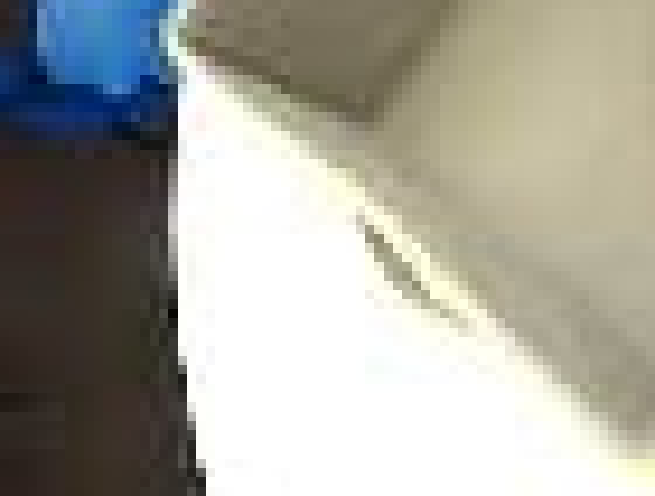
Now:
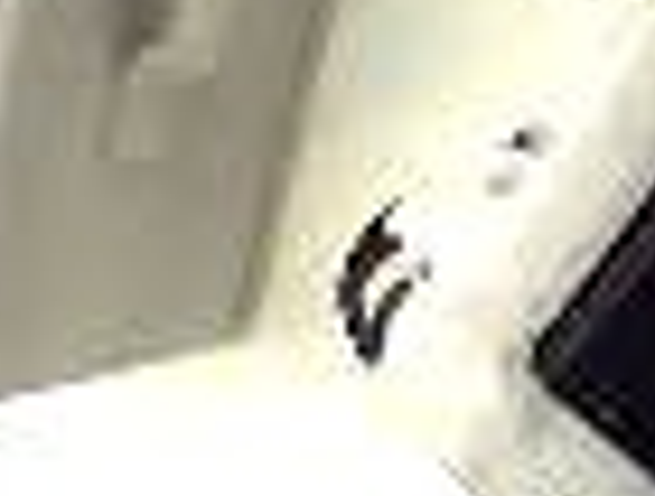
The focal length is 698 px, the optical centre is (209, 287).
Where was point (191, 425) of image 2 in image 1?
[585, 478]
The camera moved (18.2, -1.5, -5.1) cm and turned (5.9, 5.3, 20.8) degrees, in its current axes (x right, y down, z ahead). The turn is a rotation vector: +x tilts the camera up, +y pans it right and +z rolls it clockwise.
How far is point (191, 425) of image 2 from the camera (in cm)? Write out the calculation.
Match in image 1: (585, 478)
Lens distortion: too large to triangulate
Depth by eye ≈ 35.4 cm
